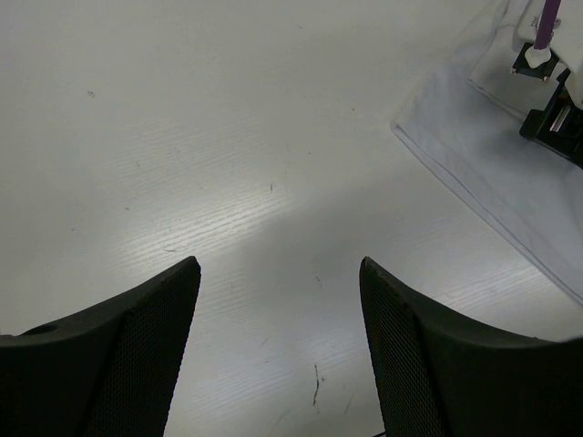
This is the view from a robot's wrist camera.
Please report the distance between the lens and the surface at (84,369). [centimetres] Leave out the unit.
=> 6.6
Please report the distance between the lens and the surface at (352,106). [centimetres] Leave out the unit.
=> 35.6
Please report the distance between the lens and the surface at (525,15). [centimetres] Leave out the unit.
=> 22.2
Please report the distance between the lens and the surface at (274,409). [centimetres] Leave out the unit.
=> 34.9
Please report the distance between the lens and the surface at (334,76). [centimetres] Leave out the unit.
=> 35.5
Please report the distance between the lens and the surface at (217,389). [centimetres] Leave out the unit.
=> 34.6
